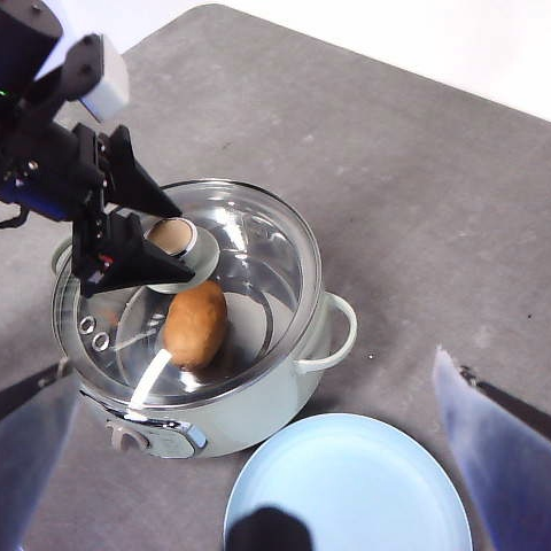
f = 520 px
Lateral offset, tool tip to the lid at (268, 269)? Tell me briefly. Looks like 0.9 centimetres to the right.
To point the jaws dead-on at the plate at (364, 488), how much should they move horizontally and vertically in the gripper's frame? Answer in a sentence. Correction is 9.3 centimetres to the right and 27.3 centimetres down.
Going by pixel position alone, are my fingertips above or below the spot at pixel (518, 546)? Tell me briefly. In the camera image, the fingertips are above the spot at pixel (518, 546).
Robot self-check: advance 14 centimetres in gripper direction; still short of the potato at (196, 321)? Yep
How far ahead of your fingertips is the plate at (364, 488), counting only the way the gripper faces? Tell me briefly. About 24.6 centimetres.
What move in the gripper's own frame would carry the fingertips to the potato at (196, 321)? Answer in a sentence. Using the gripper's own axes, the move from the fingertips to the potato at (196, 321) is 5.6 centimetres to the left, 13.6 centimetres down and 30.2 centimetres forward.
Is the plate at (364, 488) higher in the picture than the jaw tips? Nope.
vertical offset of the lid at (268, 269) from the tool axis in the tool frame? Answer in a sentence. The up/down move of the end effector in its own frame that lines it up with the lid at (268, 269) is 11.6 centimetres down.
